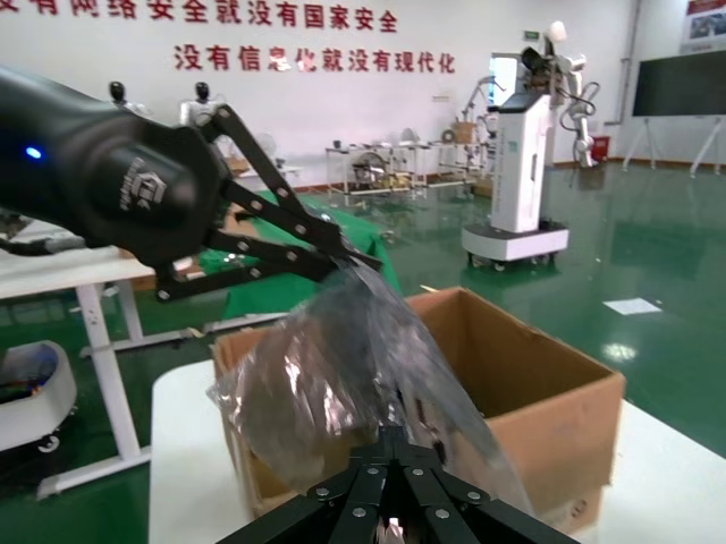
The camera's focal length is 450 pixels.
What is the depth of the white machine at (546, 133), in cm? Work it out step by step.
Real size ≈ 135.4 cm
Endpoints: (508, 261), (570, 58)
Size in the image = √((570 − 508)² + (261 − 58)²) = 212 px
Depth = focal length × real size / size in the image = 450 × 135.4 / 212 = 287.4 cm
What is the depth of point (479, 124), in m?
6.107
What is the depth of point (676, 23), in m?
6.325
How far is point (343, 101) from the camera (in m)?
6.137
